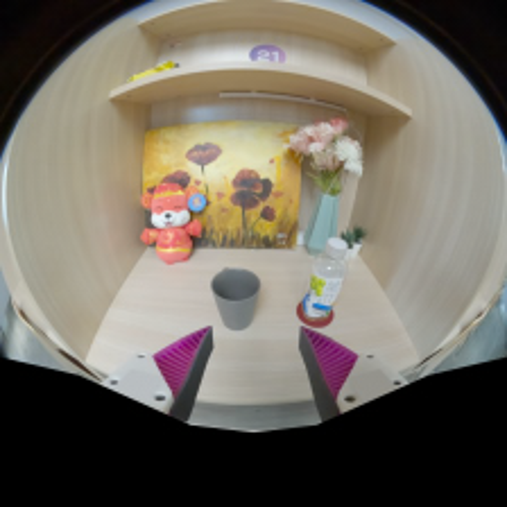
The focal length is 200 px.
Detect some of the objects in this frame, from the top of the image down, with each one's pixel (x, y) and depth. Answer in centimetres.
pink and white flowers: [331, 152]; 42.8 cm
yellow flower painting: [245, 170]; 54.5 cm
red plush toy: [170, 207]; 48.3 cm
teal vase: [322, 225]; 54.9 cm
small green potted plant: [358, 234]; 58.9 cm
small green potted plant: [347, 236]; 56.8 cm
clear plastic bottle: [329, 268]; 32.2 cm
gray cup: [234, 290]; 40.0 cm
red coaster: [302, 315]; 41.3 cm

